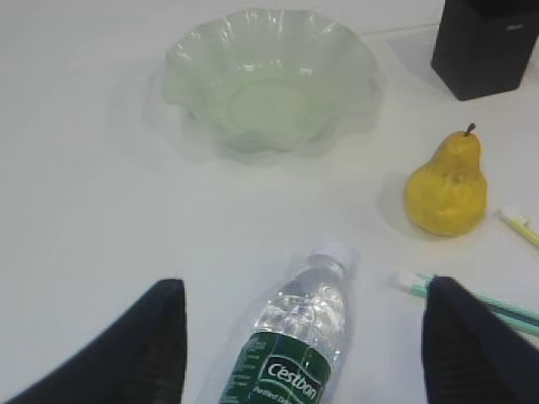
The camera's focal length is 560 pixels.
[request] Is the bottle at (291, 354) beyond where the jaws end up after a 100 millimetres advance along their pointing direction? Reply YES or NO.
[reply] YES
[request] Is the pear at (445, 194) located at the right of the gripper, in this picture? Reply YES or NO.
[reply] YES
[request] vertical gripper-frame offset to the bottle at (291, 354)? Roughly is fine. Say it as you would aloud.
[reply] Down one hundred sixty-six millimetres
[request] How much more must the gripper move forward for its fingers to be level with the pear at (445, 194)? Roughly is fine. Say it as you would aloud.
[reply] Three hundred fifteen millimetres
